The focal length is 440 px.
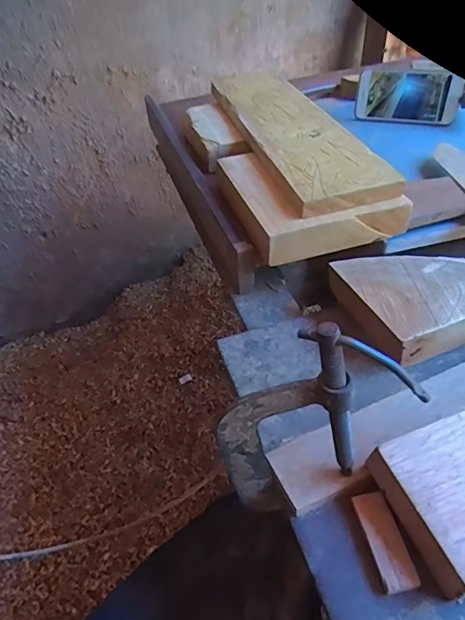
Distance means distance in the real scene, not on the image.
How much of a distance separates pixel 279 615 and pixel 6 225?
970 millimetres

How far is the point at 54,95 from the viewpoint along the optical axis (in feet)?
2.922

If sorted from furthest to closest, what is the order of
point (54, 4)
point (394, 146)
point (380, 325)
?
point (54, 4), point (394, 146), point (380, 325)

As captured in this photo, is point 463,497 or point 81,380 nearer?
point 463,497

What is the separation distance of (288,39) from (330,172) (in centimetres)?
71.2

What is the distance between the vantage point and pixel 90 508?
982 mm

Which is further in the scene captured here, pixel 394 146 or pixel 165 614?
pixel 394 146

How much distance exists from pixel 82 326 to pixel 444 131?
105.2cm

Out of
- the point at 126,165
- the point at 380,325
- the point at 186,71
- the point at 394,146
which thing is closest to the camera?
the point at 380,325

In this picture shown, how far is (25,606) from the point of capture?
83.5 cm

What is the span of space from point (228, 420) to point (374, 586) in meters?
0.140

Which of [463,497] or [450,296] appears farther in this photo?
[450,296]

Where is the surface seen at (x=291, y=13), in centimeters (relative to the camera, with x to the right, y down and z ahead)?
(13.0, -64.7, 95.4)

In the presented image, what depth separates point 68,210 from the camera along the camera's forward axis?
1.063 metres

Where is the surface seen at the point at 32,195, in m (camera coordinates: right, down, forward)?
(-0.462, -0.265, 1.010)

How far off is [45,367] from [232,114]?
0.894 meters

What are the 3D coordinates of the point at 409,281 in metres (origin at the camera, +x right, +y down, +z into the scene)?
(0.159, -0.025, 0.394)

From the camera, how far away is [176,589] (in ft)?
1.365

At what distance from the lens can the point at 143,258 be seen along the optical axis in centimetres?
125.1

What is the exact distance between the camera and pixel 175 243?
125.6 centimetres

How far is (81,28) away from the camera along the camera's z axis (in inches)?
32.61

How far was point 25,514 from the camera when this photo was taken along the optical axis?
3.127 ft

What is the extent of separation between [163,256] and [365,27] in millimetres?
748
